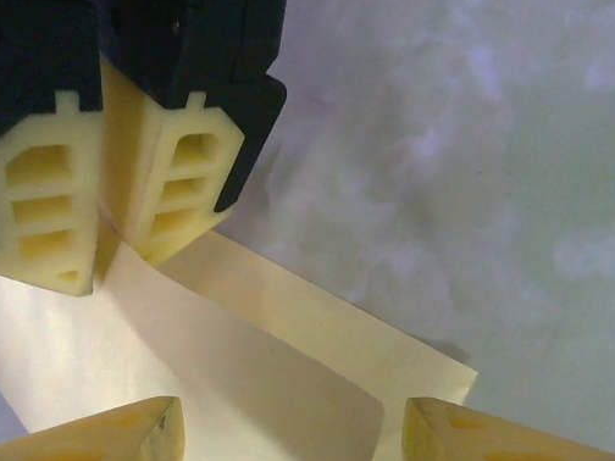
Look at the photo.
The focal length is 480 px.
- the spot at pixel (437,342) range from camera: 12.3 cm
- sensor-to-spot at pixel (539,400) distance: 10.7 cm
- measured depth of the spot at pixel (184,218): 11.7 cm
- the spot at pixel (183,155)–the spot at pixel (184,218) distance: 2.0 cm
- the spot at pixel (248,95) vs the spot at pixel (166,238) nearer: the spot at pixel (248,95)
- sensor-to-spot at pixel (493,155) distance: 13.6 cm
